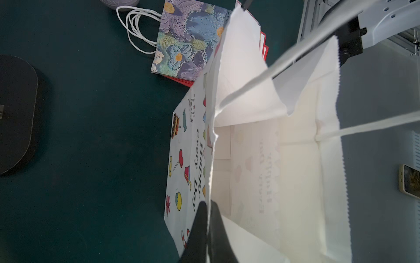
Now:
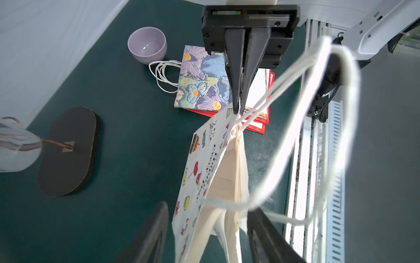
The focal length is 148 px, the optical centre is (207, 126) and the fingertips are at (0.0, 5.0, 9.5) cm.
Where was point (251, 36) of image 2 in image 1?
out of view
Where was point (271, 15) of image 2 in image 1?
out of view
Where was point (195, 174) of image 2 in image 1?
[181, 166]
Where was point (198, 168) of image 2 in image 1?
[183, 158]
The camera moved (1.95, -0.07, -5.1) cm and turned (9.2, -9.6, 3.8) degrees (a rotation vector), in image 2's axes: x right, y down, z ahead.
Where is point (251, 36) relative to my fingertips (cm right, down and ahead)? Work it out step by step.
Same point in image 1: out of view, so can't triangulate
Depth ≈ 15.2 cm
Right of the camera ≈ 4.5 cm
Down from the camera ≈ -8.7 cm
Offset = (right, down, depth) - fingertips = (4.5, -8.7, 15.2) - (0.0, 5.0, 9.5) = (4.5, -13.7, 5.7) cm
Between the fingers? no
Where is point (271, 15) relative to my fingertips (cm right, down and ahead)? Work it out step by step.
Same point in image 1: out of view, so can't triangulate
Depth ≈ 15.4 cm
Right of the camera ≈ 6.7 cm
Down from the camera ≈ -10.9 cm
Offset = (right, down, depth) - fingertips = (6.7, -10.9, 15.4) - (0.0, 5.0, 9.5) = (6.7, -15.9, 5.9) cm
Between the fingers? no
